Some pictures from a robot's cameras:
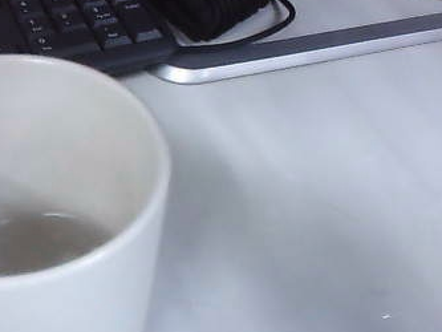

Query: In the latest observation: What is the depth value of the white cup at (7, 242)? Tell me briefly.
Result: Approximately 22.3 cm.
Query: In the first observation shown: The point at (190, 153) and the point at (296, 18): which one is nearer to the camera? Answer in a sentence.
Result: That's the point at (190, 153).
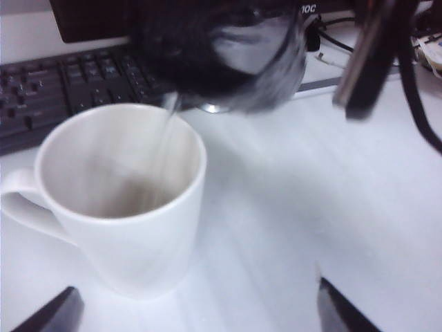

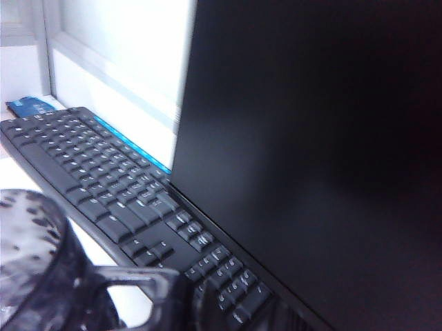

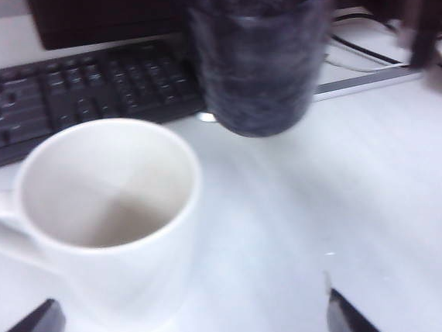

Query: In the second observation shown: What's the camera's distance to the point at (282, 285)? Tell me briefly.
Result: Looks like 24.9 cm.
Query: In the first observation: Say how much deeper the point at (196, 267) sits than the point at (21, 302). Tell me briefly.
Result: 14.8 cm, approximately.
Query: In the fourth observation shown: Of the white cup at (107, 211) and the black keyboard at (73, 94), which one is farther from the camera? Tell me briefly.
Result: Farther: the black keyboard
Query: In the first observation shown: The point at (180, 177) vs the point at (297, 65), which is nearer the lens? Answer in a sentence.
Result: Pretty sure it's the point at (180, 177).
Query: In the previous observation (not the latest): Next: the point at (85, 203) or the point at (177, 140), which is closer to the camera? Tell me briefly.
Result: the point at (177, 140)
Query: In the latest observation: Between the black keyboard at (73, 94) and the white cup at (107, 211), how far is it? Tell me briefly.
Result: ~17.0 cm
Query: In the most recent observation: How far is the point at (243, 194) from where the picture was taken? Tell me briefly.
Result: 32.0 cm or so.
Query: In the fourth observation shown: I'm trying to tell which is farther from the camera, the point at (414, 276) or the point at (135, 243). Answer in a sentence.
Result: The point at (414, 276) lies farther out.
